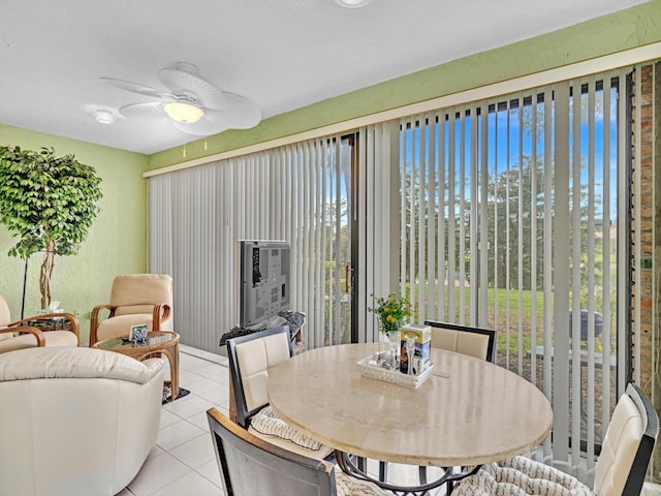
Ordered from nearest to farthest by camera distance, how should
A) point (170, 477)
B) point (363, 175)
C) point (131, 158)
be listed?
point (170, 477), point (363, 175), point (131, 158)

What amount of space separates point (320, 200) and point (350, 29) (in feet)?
4.90

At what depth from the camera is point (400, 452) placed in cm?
102

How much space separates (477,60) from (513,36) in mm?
257

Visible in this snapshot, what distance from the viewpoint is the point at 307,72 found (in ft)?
9.13

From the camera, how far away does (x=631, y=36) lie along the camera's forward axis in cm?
198

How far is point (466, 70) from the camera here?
2525 mm

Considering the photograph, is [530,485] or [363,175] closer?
[530,485]

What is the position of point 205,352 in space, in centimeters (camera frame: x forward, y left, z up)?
(443, 159, -133)

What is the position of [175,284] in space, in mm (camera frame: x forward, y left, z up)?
(4914, 2190, -517)

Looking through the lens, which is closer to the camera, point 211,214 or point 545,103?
point 545,103

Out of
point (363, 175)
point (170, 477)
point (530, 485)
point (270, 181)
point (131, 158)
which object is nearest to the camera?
point (530, 485)

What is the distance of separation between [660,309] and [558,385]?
28.0 inches

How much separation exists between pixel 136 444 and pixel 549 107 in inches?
125

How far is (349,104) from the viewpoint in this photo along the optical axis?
316 centimetres

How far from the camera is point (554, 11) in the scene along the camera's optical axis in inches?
80.0

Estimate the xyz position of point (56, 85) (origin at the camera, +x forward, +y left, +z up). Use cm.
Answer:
(301, 237, 141)

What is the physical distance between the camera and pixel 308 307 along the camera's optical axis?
11.3ft

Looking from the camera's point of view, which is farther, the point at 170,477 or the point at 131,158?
the point at 131,158

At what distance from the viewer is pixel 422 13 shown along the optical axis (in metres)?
2.07

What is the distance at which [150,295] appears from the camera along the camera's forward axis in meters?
4.18

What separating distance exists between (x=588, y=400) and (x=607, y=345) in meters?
0.36

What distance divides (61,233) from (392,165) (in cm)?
355
